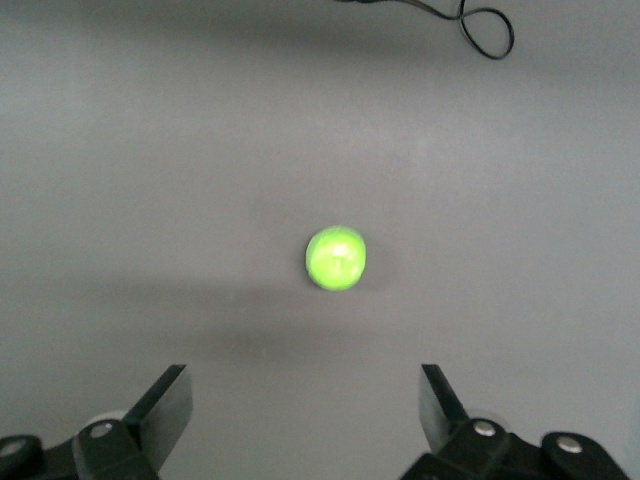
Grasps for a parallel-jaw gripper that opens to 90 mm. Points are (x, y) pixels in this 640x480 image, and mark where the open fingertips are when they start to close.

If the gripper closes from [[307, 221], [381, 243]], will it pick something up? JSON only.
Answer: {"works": false, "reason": "slips"}

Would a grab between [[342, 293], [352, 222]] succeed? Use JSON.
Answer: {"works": true}

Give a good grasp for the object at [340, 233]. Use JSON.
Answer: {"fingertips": [[298, 267], [372, 246]]}

